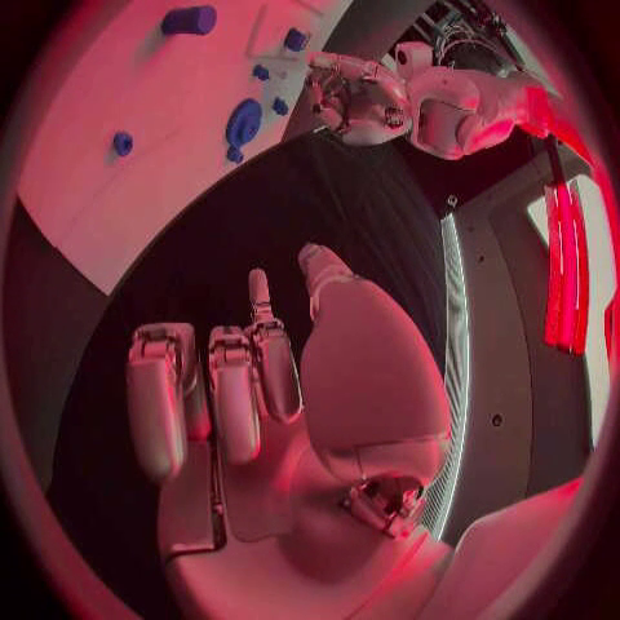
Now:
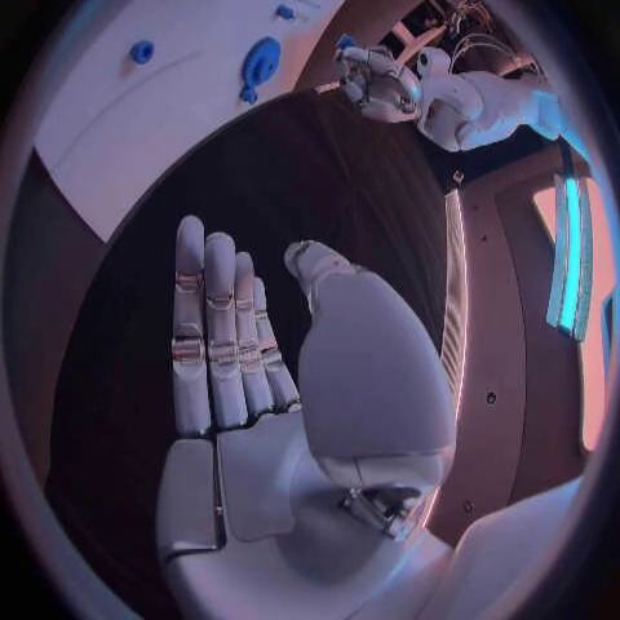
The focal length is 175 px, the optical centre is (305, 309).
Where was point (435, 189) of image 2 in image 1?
[431, 216]
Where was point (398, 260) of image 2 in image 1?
[395, 293]
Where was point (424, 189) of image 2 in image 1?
[419, 218]
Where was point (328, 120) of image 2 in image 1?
[322, 161]
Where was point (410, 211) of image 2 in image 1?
[406, 243]
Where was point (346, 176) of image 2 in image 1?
[341, 215]
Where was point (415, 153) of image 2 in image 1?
[409, 183]
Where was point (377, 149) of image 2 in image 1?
[371, 185]
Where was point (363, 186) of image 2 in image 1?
[358, 224]
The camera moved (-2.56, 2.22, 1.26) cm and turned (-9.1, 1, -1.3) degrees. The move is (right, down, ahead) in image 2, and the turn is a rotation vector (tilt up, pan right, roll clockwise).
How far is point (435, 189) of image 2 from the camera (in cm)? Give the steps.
Same point in image 1: (431, 216)
Lens distortion: too large to triangulate
Estimated depth ~ 169.1 cm
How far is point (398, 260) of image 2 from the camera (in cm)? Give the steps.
Same point in image 1: (395, 293)
Lens distortion: too large to triangulate
Estimated depth ~ 100.3 cm
